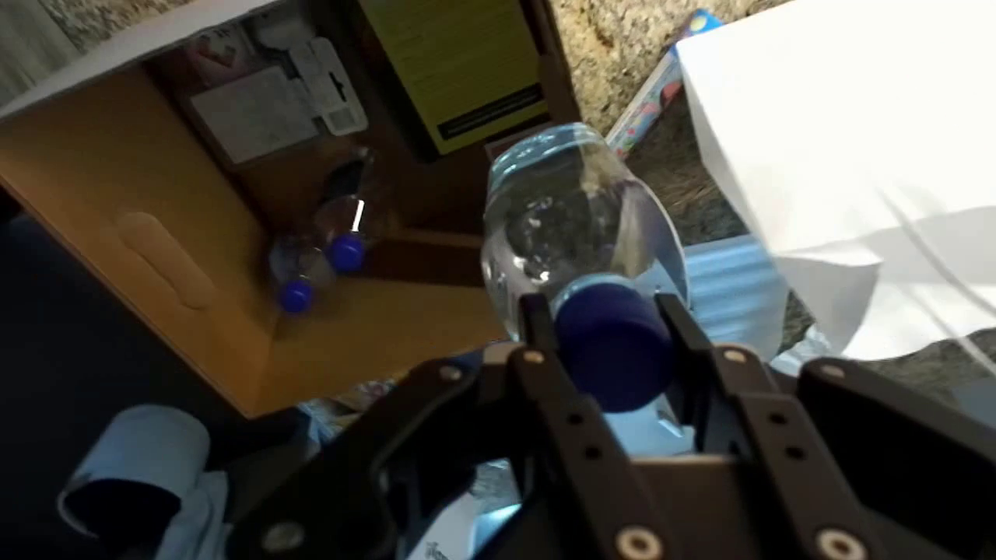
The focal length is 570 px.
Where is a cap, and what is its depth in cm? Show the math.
Location: (613, 337)
Endpoints: (582, 289), (647, 403)
Apparent span = sqrt((647 - 582)**2 + (403 - 289)**2) = 131 px
True span ~ 3.4 cm
Depth = focal length * true span / apparent span = 570 * 3.4 / 131 = 14.8 cm
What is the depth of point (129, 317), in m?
1.897
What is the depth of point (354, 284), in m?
0.670
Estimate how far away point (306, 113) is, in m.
0.610
